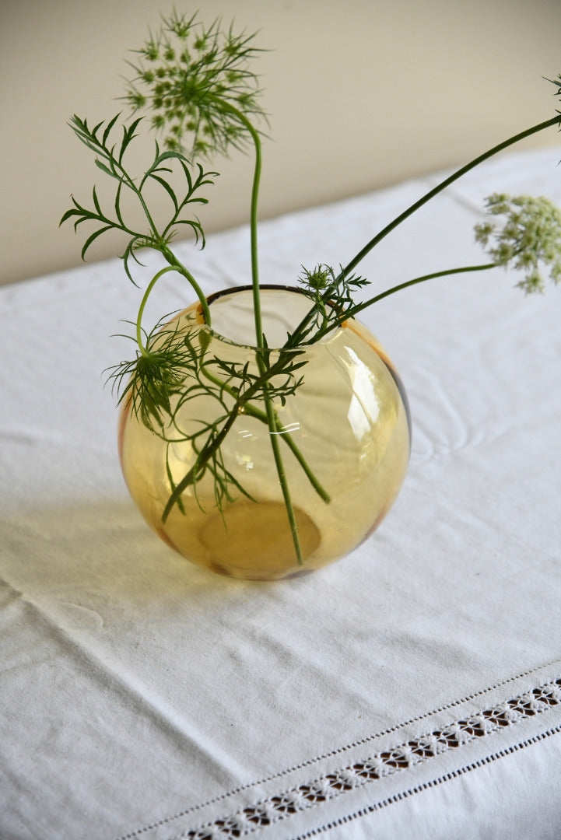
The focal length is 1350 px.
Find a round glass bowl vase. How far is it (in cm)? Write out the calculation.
Pixel: (245, 468)
Opposite edges: (165, 541), (376, 342)
Apparent size = √((376 - 165)² + (541 - 342)²) = 290 px
Physical size ≈ 15.2 cm
Distance = focal length × physical size / apparent size = 1350 × 15.2 / 290 = 70.8 cm
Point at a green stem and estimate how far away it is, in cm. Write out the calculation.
Pixel: (260, 324)
Opposite edges: (233, 106), (299, 563)
Apparent size = √((299 - 233)² + (563 - 106)²) = 462 px
Physical size ≈ 23.4 cm
Distance = focal length × physical size / apparent size = 1350 × 23.4 / 462 = 68.4 cm
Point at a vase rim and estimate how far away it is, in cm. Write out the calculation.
Pixel: (250, 290)
Opposite edges: (198, 306), (338, 334)
Apparent size = √((338 - 198)² + (334 - 306)²) = 143 px
Physical size ≈ 7.8 cm
Distance = focal length × physical size / apparent size = 1350 × 7.8 / 143 = 73.6 cm
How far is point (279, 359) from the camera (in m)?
0.68
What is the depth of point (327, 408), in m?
0.69
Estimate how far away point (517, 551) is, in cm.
78.5
